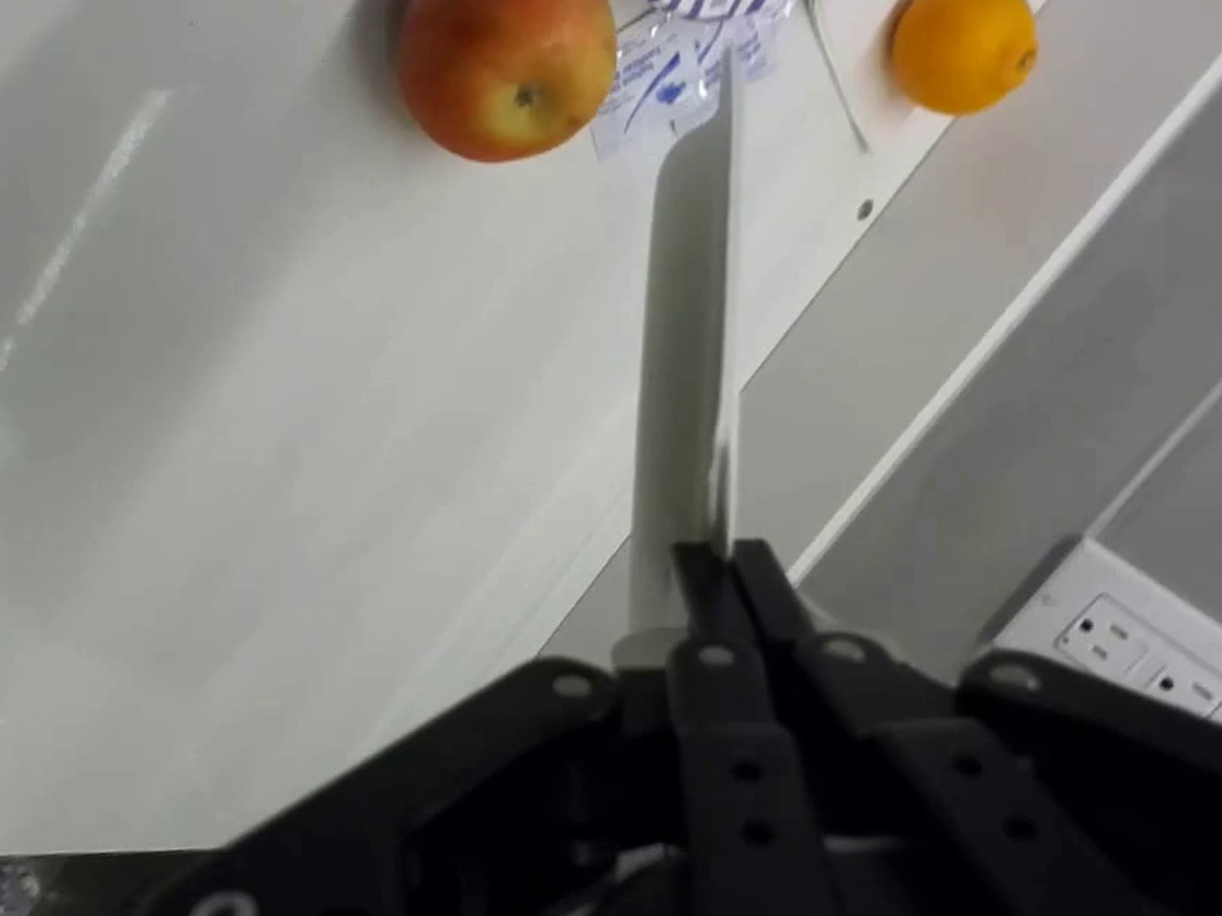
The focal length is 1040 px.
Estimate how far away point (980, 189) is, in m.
0.583
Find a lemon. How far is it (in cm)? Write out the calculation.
Position in the image: (966, 37)
Endpoints: (890, 44), (1036, 44)
Size in the image = 1036 - 890 = 146 px
True size ≈ 6.7 cm
Depth = focal length * true size / size in the image = 1040 * 6.7 / 146 = 47.7 cm
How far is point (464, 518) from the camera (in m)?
0.572
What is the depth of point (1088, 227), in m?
0.553
